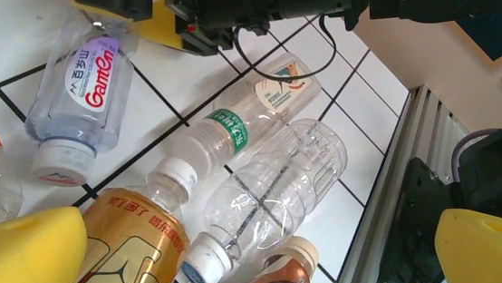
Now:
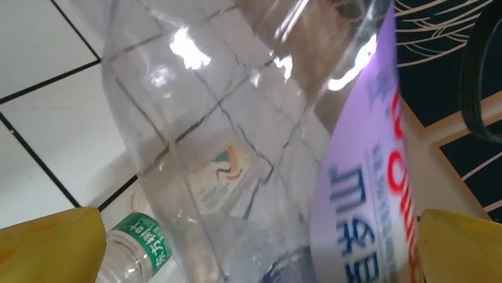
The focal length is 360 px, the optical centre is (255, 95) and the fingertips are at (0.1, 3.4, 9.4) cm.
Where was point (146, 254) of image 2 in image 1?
[229, 135]
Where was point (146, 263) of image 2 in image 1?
[230, 142]
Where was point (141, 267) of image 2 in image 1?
[227, 144]
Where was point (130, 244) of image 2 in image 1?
[218, 127]
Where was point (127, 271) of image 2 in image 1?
[217, 145]
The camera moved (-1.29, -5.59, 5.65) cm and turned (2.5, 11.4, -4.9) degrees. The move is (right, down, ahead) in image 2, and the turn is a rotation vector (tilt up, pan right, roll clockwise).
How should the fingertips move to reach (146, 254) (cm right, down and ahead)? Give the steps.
Match in image 1: (229, 135)
Lens distortion: small
With the camera's turn undone = (229, 135) rotated by (-2.5, -11.4, 4.9) degrees = (150, 147)
Parallax in y = 147 - 254 = -107 px
Pixels from centre = 147 - 95 = 52 px
Depth = (focal length · move down - pixels from centre · move ahead) / parallax = (360 · (-5.59) - 52 · 5.65) / (-107) = (-2012.4 - 293.8) / (-107) = -2306.2 / (-107) = 21.6 cm
Right of the camera = (x - centre x) · depth / focal length = (146 - 255) · 21.6 / 360 = -6.5 cm
Down from the camera = (y - centre y) · depth / focal length = (254 - 95) · 21.6 / 360 = 9.5 cm
From the fingertips = (right, down, depth) - fingertips = (-6.5, 9.5, 21.6) - (0.1, 3.4, 9.4) = (-6.6, 6.1, 12.2) cm
Would the fingertips close on that exact spot? no
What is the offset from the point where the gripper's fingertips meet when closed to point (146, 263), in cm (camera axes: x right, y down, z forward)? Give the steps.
Match in image 1: (230, 142)
Lens distortion: small
With the camera's turn undone = (230, 142) rotated by (-2.5, -11.4, 4.9) degrees = (151, 155)
Parallax in y = 155 - 263 = -108 px
Pixels from centre = 155 - 95 = 60 px
Depth = (focal length · move down - pixels from centre · move ahead) / parallax = (360 · (-5.59) - 60 · 5.65) / (-108) = (-2012.4 - 339) / (-108) = -2351.4 / (-108) = 21.8 cm
Right of the camera ≈ -6.7 cm
Down from the camera ≈ 10.3 cm
From the fingertips = (right, down, depth) - fingertips = (-6.7, 10.3, 21.8) - (0.1, 3.4, 9.4) = (-6.8, 6.9, 12.4) cm
Would the fingertips close on that exact spot? no
